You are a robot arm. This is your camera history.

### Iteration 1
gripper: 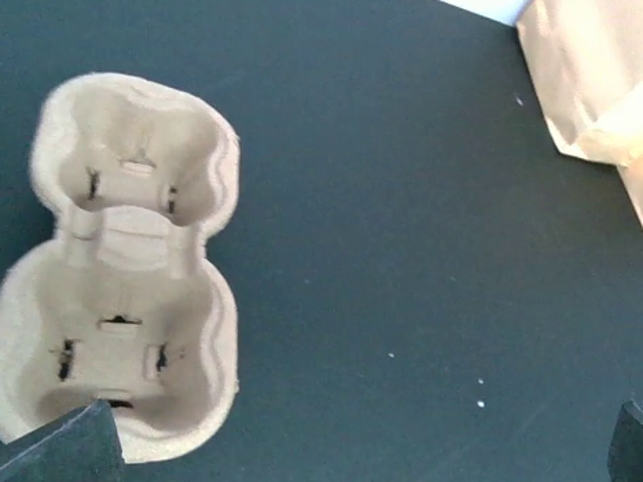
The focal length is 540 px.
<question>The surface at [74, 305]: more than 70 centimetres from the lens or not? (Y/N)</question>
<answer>N.</answer>

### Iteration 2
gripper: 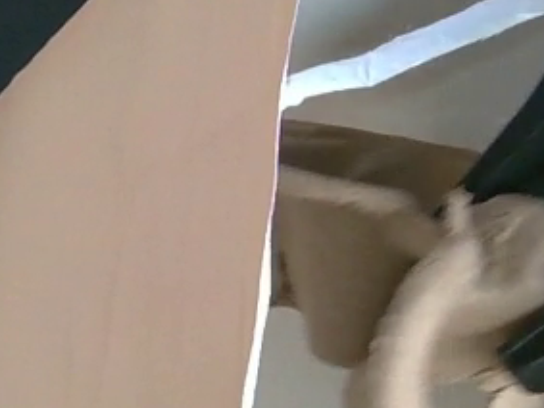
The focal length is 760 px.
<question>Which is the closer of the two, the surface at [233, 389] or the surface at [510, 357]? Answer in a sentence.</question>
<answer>In the depth comparison of the surface at [233, 389] and the surface at [510, 357], the closer one is the surface at [233, 389].</answer>
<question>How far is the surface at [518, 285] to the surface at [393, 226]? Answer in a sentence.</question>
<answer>Measured point to point, the surface at [518, 285] and the surface at [393, 226] are 2.9 centimetres apart.</answer>

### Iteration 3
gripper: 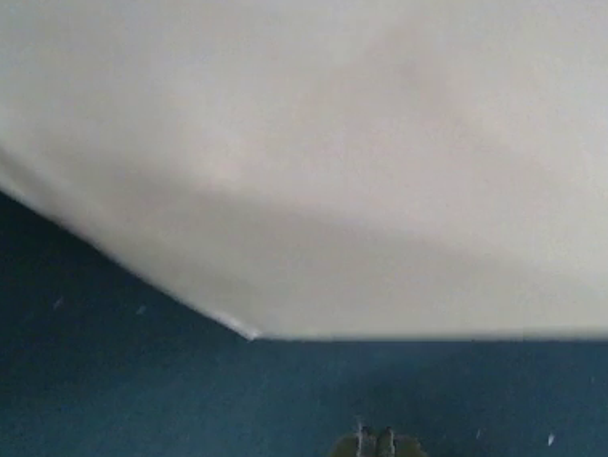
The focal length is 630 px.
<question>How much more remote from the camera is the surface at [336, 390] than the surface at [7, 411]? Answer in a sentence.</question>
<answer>Compared with the surface at [7, 411], the surface at [336, 390] is farther from the lens by 2.9 centimetres.</answer>
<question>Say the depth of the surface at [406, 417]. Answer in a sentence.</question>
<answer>From the viewpoint of this photo, the surface at [406, 417] is 20.5 centimetres away.</answer>
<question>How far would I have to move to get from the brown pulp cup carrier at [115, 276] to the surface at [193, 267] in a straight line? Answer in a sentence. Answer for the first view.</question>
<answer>The distance from the brown pulp cup carrier at [115, 276] to the surface at [193, 267] is 3.8 centimetres.</answer>
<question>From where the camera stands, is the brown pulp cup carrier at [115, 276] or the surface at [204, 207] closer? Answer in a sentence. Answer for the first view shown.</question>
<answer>Between the surface at [204, 207] and the brown pulp cup carrier at [115, 276], the nearer to the camera turns out to be the brown pulp cup carrier at [115, 276].</answer>
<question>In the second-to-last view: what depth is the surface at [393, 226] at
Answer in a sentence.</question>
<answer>The camera sees the surface at [393, 226] at a depth of 15.8 centimetres.</answer>
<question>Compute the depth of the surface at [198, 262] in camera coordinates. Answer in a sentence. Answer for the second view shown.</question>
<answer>The picture puts the surface at [198, 262] at a depth of 13.2 centimetres.</answer>
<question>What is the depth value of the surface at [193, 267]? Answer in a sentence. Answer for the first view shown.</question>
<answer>From the lens, the surface at [193, 267] is about 29.0 centimetres away.</answer>
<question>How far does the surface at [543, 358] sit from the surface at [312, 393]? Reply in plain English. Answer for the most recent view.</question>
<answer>Straight-line distance, the surface at [312, 393] to the surface at [543, 358]: 9.3 centimetres.</answer>
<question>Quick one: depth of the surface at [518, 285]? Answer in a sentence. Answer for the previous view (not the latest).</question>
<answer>The range from the camera to the surface at [518, 285] is 14.0 centimetres.</answer>
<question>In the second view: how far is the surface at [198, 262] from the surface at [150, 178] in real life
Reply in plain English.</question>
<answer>Straight-line distance, the surface at [150, 178] to the surface at [198, 262]: 2.9 centimetres.</answer>
